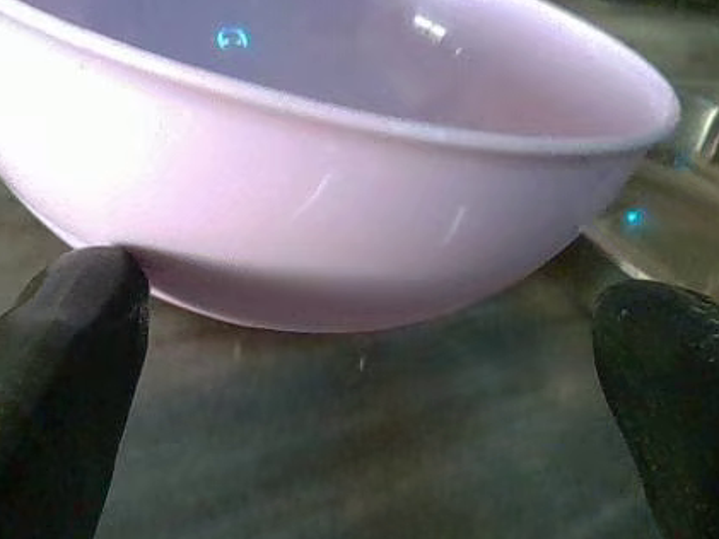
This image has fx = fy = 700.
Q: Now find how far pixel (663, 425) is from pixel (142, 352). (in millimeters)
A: 67 mm
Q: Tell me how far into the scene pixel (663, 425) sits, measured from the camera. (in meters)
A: 0.083 m
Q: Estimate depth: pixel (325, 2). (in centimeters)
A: 18.3 cm
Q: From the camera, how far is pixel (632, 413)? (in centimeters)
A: 9.1 cm
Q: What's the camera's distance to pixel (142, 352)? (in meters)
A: 0.095 m
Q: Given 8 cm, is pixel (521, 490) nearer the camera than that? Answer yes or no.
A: no
